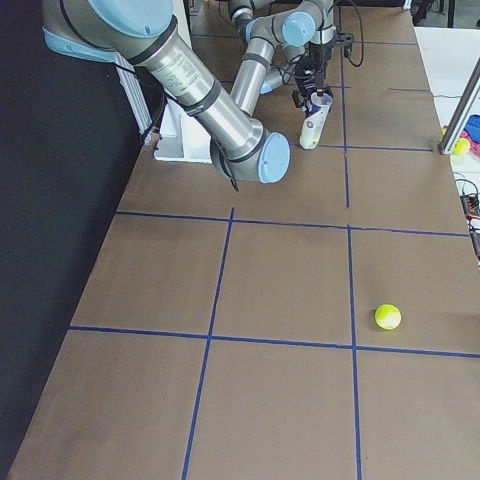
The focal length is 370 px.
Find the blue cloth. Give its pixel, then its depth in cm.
(477, 128), 166.9 cm
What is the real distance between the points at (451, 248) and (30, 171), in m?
1.23
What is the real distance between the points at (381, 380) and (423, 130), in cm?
104.3
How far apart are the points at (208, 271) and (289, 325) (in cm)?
30.3
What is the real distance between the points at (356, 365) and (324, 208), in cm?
53.8
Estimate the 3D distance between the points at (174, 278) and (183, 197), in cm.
32.6
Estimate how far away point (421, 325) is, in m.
1.04
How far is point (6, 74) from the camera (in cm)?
82.2
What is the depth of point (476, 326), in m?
1.04
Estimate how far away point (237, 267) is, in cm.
115.3
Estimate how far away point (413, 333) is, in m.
1.03
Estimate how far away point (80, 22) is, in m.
0.59
